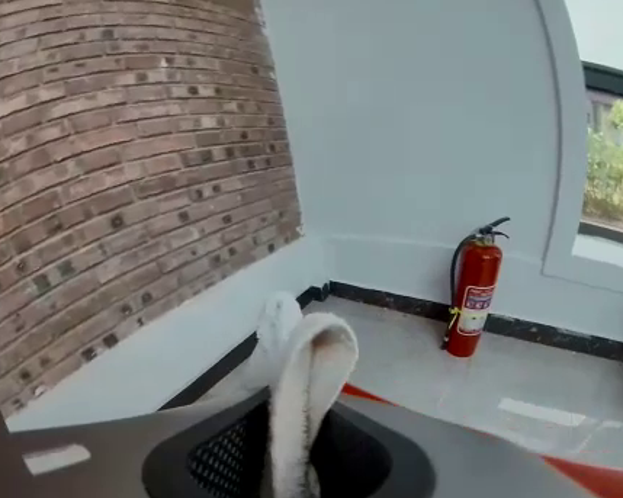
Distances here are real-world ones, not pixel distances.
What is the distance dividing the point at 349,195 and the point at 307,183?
227 millimetres

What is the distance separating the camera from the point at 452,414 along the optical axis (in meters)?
0.478

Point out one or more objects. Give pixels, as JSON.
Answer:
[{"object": "white cloth", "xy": [305, 397]}]

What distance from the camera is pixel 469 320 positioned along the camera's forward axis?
61.4cm

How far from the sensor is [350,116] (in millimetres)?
825

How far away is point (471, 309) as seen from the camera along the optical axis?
0.604 m

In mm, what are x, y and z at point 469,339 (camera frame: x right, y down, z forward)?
(557, 292, 634)

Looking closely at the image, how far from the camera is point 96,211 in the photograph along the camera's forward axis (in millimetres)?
443

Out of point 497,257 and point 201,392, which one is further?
point 201,392

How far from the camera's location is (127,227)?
51.7 centimetres

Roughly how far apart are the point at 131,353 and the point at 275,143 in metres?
1.002

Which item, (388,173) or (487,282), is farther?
(388,173)

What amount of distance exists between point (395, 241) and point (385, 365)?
49.3 cm

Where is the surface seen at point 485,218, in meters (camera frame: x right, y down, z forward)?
(0.604, -0.123, 0.666)

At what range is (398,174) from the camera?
0.805 meters

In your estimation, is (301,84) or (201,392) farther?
(301,84)

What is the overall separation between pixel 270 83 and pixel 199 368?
124.2cm

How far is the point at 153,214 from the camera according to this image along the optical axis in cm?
57.9
